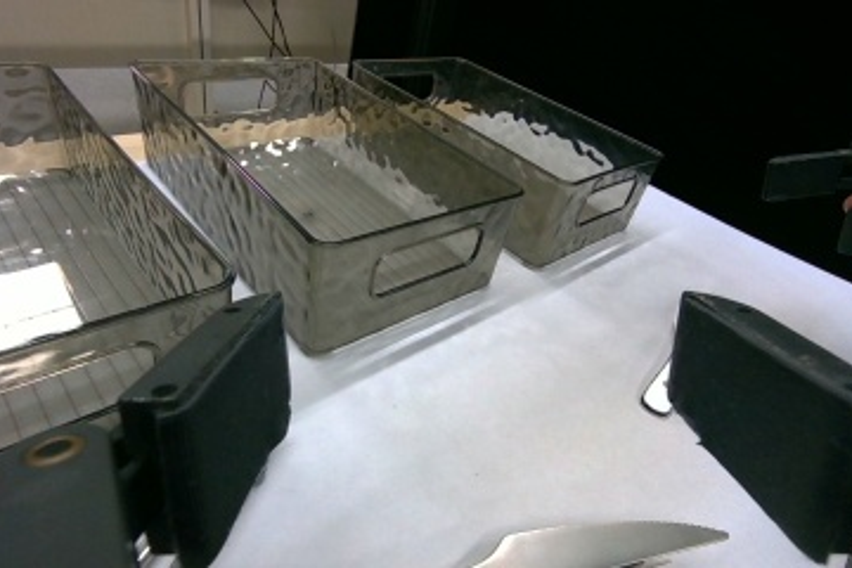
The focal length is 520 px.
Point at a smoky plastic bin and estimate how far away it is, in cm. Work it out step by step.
Pixel: (353, 214)
Edge pixels: (138, 92), (454, 296)
Span in pixels = sqrt((454 - 138)^2 + (296 - 92)^2) = 376 px
Physical span: about 26.6 cm
Depth = focal length * physical span / span in pixels = 520 * 26.6 / 376 = 36.8 cm
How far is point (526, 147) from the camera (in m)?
0.545
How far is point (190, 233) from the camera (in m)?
0.225
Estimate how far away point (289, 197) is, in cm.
40.5
